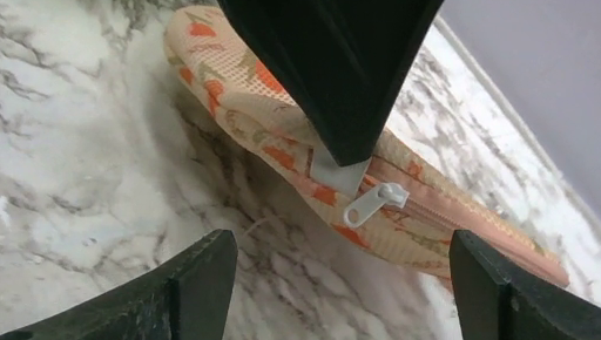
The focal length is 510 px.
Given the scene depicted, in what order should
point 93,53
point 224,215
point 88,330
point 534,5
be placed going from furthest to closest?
point 534,5 > point 93,53 > point 224,215 > point 88,330

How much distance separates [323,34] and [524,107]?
554mm

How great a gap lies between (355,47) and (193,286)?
8.2cm

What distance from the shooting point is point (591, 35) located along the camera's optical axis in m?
0.554

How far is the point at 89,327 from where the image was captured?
0.268ft

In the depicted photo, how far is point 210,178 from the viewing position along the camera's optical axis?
33.4cm

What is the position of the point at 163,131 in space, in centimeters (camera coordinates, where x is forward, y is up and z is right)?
(34.0, 2.4, -8.7)

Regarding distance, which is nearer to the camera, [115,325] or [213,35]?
[115,325]

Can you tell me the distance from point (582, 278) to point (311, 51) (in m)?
0.442

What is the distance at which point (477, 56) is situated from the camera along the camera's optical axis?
665mm

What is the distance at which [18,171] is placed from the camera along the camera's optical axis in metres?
0.280

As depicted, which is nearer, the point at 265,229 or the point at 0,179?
the point at 0,179

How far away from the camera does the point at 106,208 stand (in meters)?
0.290

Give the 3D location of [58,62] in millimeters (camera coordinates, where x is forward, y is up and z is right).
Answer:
(335, 67, -149)

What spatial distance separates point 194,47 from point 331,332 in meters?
0.181

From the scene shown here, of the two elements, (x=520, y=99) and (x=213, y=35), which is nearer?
(x=213, y=35)

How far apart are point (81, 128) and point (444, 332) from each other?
0.268m

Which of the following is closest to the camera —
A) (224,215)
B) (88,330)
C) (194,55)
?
(88,330)

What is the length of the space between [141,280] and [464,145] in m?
0.450

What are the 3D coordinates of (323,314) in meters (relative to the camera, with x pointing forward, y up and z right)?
(0.311, -0.089, 0.015)

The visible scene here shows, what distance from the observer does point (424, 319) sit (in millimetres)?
345

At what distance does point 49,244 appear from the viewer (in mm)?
265

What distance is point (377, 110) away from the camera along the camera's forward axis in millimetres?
164
